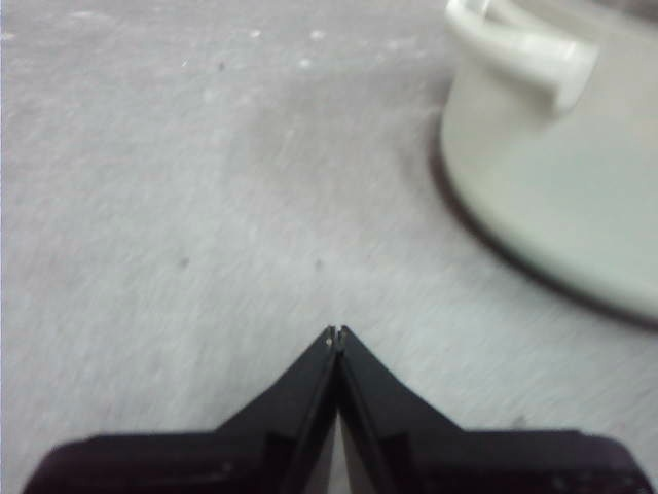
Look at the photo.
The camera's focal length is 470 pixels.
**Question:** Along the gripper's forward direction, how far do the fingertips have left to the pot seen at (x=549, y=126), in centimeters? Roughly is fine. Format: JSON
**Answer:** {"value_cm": 10}

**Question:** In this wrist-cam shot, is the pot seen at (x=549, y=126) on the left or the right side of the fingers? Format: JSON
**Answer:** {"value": "right"}

